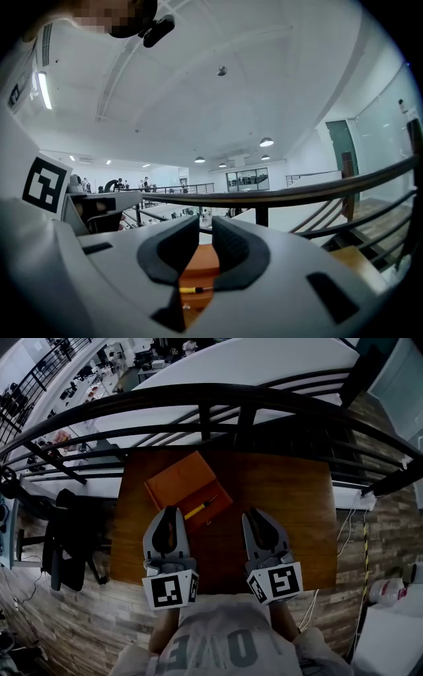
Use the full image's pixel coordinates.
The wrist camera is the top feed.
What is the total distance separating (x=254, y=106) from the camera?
104.67 inches

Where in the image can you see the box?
(199,260)

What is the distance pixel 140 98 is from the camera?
6.573ft

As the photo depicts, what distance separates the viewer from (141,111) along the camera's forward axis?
2.447 meters

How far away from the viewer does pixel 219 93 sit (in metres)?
2.251

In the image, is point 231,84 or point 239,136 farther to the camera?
point 239,136

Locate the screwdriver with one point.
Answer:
[190, 289]

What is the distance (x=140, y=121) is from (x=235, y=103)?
10.190ft

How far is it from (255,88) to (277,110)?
120.5cm

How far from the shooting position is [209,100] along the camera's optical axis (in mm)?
2478

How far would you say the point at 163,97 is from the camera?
2.167 metres

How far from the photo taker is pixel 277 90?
76.84 inches

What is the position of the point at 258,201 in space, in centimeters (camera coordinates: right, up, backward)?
(21.1, -14.0, -39.4)

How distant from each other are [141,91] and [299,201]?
10.668 ft

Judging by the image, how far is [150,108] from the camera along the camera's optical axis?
2.399 m

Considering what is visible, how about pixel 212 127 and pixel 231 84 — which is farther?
pixel 212 127

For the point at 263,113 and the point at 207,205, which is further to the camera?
the point at 263,113

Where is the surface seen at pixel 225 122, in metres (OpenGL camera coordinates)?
(0.574, 1.687, -3.390)

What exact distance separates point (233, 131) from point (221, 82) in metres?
2.105
